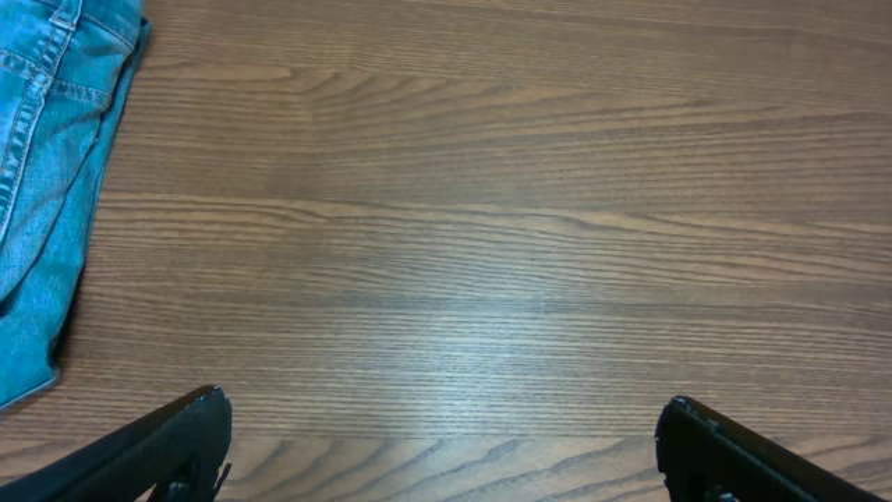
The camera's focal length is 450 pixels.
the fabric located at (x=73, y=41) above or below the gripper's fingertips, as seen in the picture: above
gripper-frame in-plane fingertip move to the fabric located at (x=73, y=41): left by 10 inches, up by 3 inches
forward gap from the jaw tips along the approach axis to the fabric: 10 inches
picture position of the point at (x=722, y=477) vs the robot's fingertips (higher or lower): lower
